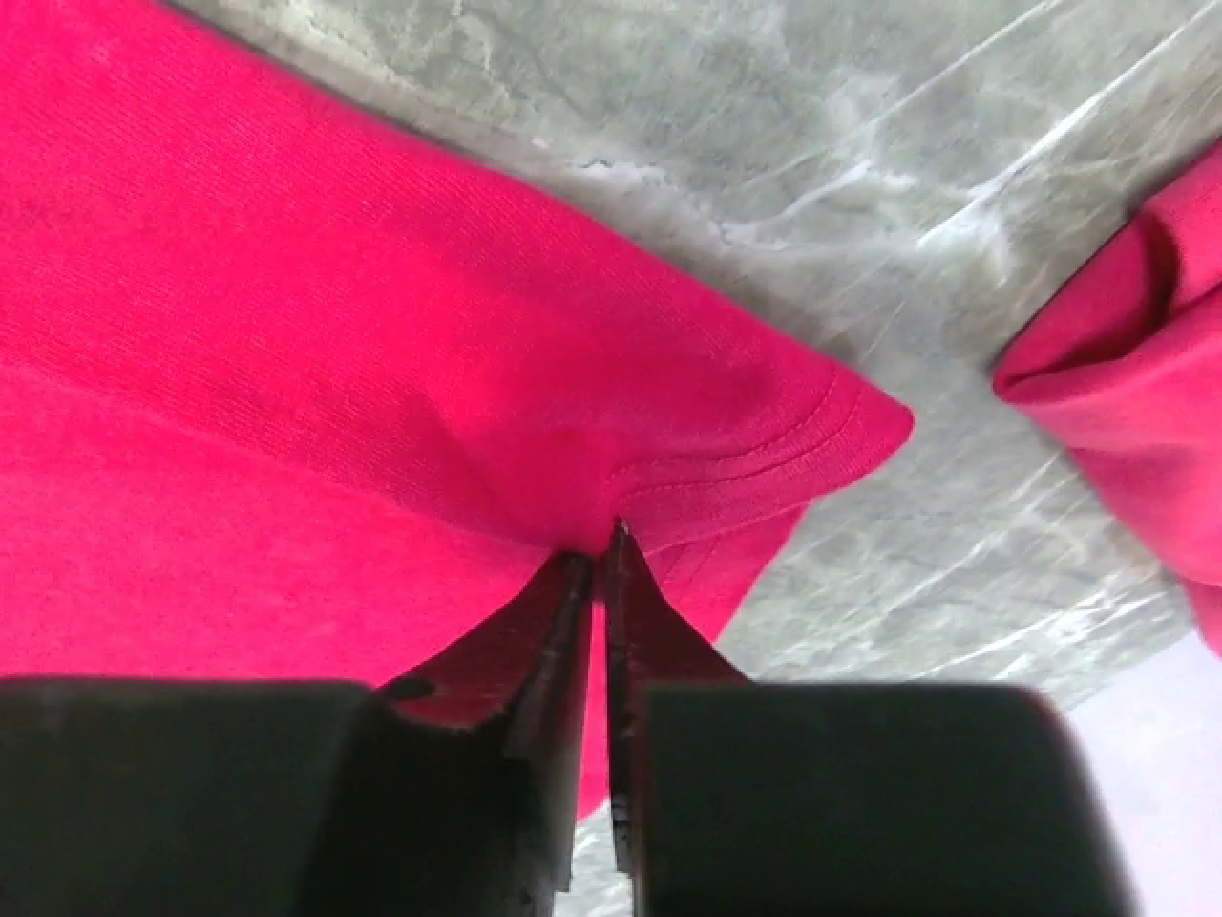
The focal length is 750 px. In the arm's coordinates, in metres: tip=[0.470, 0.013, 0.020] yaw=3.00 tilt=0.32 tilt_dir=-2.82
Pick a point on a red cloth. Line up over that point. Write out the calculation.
Red cloth: pixel (1114, 367)
Where the gripper would land: (595, 539)
Gap right in the picture ≈ 0.091 m
Gap up in the picture ≈ 0.036 m
Picture right, in the arm's axes = (cos(yaw), sin(yaw)) = (cos(3.00), sin(3.00)) = (-0.990, 0.141)
Picture up, in the arm's axes = (-sin(yaw), cos(yaw)) = (-0.141, -0.990)
Move = gap right × picture right + gap up × picture up = 0.091 × (-0.990, 0.141) + 0.036 × (-0.141, -0.990) = (-0.095, -0.023) m
New position = tip + move = (0.470, 0.013) + (-0.095, -0.023) = (0.375, -0.010) m
Length of the move = √((-0.095)² + (-0.023)²) = 0.098 m
Already lined up (within 0.02 m)? 0.098 ≥ 0.02, so no
